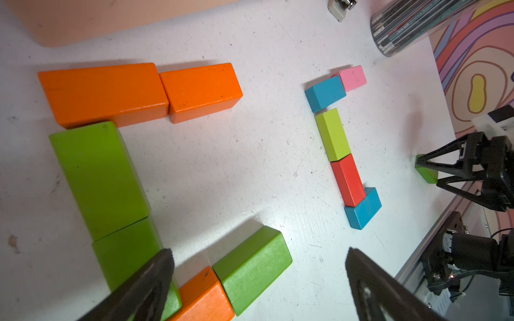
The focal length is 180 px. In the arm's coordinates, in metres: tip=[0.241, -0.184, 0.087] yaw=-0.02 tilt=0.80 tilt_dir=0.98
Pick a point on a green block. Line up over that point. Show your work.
Green block: pixel (249, 269)
Spot straight below the gripper: (217, 232)
Error right in the image ~ 0.017 m
Error up in the image ~ -0.022 m
Image right, in the arm's axes = (cos(yaw), sin(yaw)) = (cos(-0.02), sin(-0.02)) = (1.000, -0.020)
Image up, in the arm's axes = (-sin(yaw), cos(yaw)) = (0.020, 1.000)
Move = error right * image right + error up * image up = 0.017 * (1.000, -0.020) + (-0.022) * (0.020, 1.000) = (0.017, -0.022) m
Goal = tip + move = (0.241, -0.184) + (0.017, -0.022) = (0.258, -0.206) m
Distance to move = sqrt(0.017**2 + (-0.022)**2) = 0.028 m
Lined up before moving (within 0.02 m)? 0.028 >= 0.02, so no
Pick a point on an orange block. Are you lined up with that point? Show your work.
Orange block: pixel (118, 94)
Spot straight below the gripper: (217, 232)
Error right in the image ~ -0.075 m
Error up in the image ~ 0.089 m
Image right, in the arm's axes = (cos(yaw), sin(yaw)) = (cos(-0.02), sin(-0.02)) = (1.000, -0.020)
Image up, in the arm's axes = (-sin(yaw), cos(yaw)) = (0.020, 1.000)
Move = error right * image right + error up * image up = -0.075 * (1.000, -0.020) + 0.089 * (0.020, 1.000) = (-0.073, 0.090) m
Goal = tip + move = (0.241, -0.184) + (-0.073, 0.090) = (0.168, -0.094) m
Distance to move = sqrt((-0.073)**2 + 0.090**2) = 0.116 m
Lined up (within 0.02 m)? 0.116 >= 0.02, so no
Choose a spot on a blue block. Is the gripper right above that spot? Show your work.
Blue block: pixel (325, 92)
Spot straight below the gripper: (217, 232)
Error right in the image ~ 0.127 m
Error up in the image ~ 0.149 m
Image right, in the arm's axes = (cos(yaw), sin(yaw)) = (cos(-0.02), sin(-0.02)) = (1.000, -0.020)
Image up, in the arm's axes = (-sin(yaw), cos(yaw)) = (0.020, 1.000)
Move = error right * image right + error up * image up = 0.127 * (1.000, -0.020) + 0.149 * (0.020, 1.000) = (0.130, 0.146) m
Goal = tip + move = (0.241, -0.184) + (0.130, 0.146) = (0.371, -0.038) m
Distance to move = sqrt(0.130**2 + 0.146**2) = 0.195 m
Lined up (within 0.02 m)? 0.195 >= 0.02, so no
